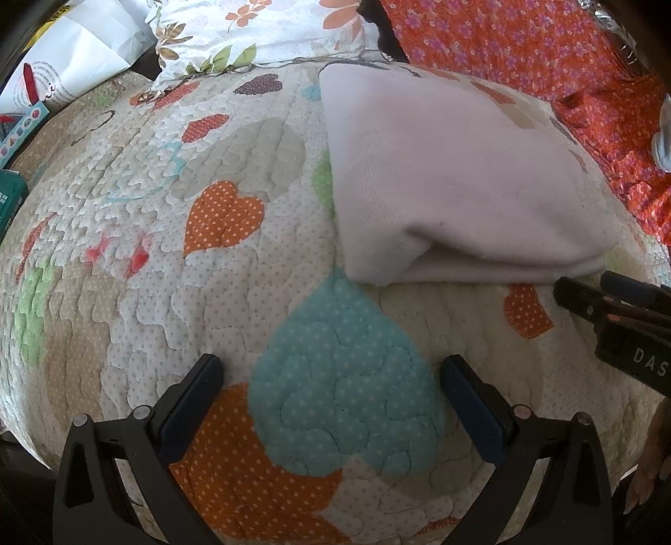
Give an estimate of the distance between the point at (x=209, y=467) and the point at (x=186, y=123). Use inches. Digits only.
13.3

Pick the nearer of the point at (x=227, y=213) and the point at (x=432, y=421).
point at (x=432, y=421)

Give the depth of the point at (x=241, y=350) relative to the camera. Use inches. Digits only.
4.2

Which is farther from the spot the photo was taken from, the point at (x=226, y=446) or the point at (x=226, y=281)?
point at (x=226, y=281)

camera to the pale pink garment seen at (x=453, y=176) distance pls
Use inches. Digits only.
4.3

